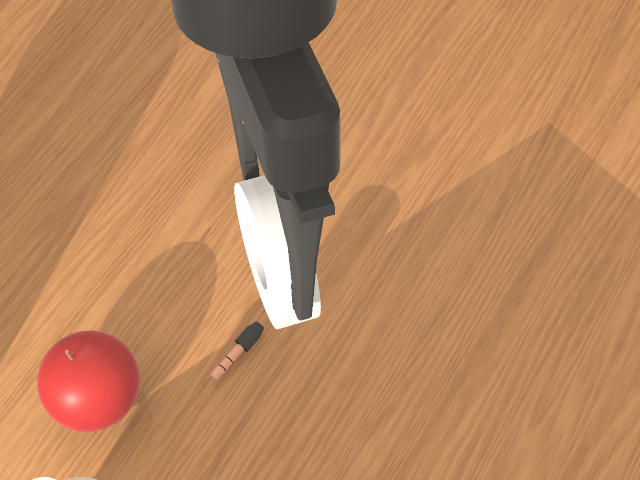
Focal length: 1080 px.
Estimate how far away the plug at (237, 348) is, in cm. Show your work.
True size ≈ 5.0 cm
Opposite edges: (212, 378), (260, 324)
Size in the image = √((260 - 212)² + (378 - 324)²) = 72 px
Distance from the camera = focal length × true size / size in the image = 1080 × 5.0 / 72 = 75.0 cm
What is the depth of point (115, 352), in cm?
71.2
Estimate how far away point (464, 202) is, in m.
0.796
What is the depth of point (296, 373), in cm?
73.9
